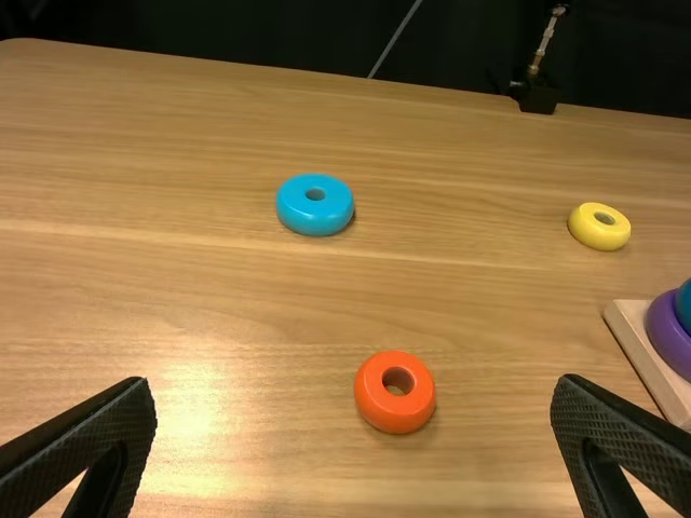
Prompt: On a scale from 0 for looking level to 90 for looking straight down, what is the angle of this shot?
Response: 43 deg

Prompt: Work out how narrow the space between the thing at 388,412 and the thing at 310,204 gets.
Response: 115 mm

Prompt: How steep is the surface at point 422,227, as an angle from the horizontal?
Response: 0 deg

